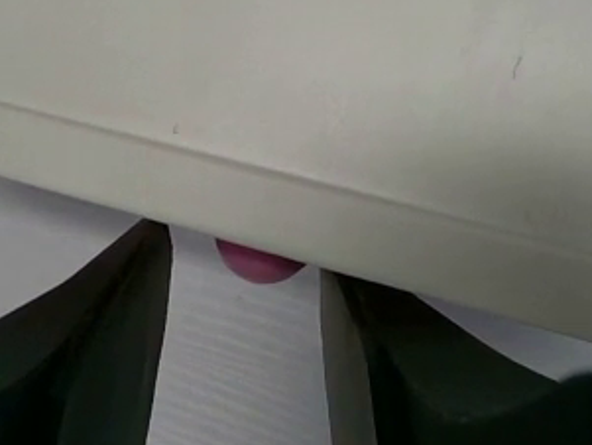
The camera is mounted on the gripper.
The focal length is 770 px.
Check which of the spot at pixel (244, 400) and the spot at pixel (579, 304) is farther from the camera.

The spot at pixel (244, 400)

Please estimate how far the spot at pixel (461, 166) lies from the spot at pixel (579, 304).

21 mm

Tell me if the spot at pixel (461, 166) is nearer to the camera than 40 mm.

Nope

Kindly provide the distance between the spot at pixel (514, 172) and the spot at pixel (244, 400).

189 mm

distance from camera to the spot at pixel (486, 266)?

95 mm

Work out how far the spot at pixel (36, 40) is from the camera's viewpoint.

107 mm

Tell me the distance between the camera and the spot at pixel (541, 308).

94 mm

